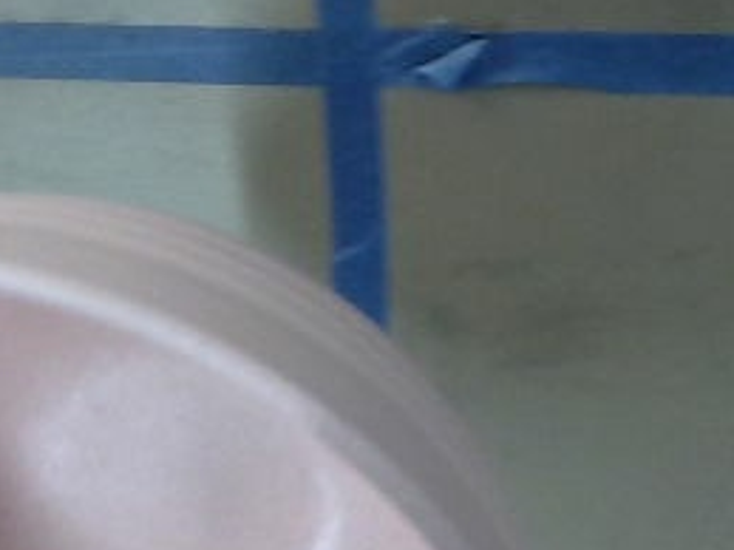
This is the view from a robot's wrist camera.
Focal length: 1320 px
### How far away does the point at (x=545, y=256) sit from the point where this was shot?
0.218 m

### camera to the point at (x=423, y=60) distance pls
0.210 m

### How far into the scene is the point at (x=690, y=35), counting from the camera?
0.198 m

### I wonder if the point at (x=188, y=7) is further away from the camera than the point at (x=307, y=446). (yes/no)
yes

